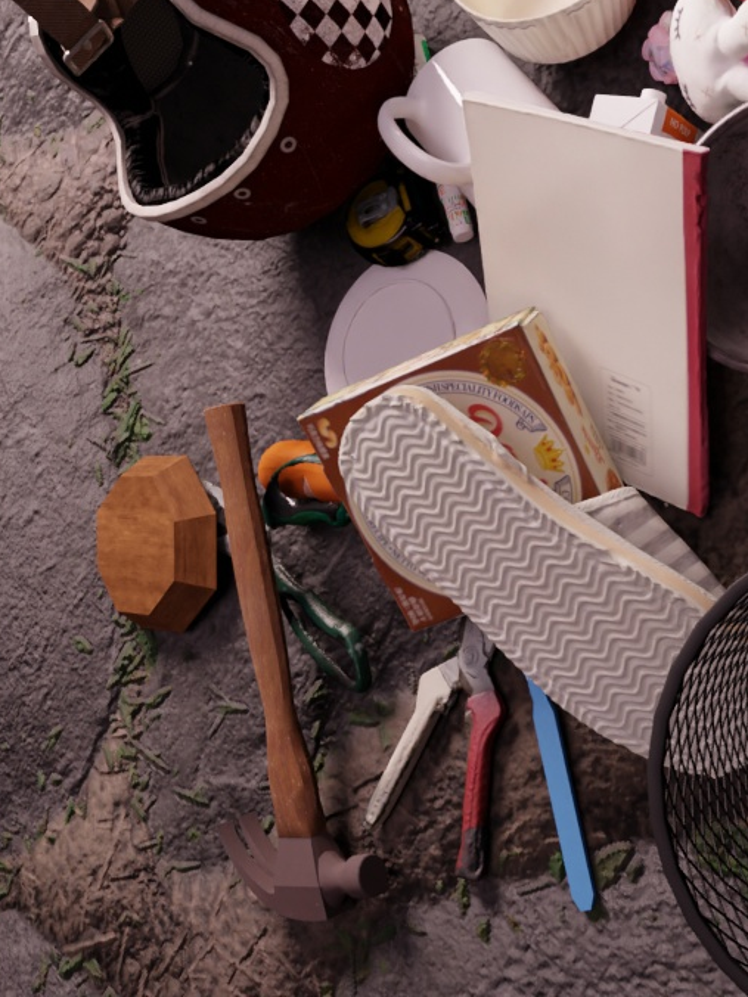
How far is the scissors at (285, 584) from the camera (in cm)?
87.5
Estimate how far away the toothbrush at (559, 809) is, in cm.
76.8
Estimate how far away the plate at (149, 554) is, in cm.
95.0
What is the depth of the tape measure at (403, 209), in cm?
86.3
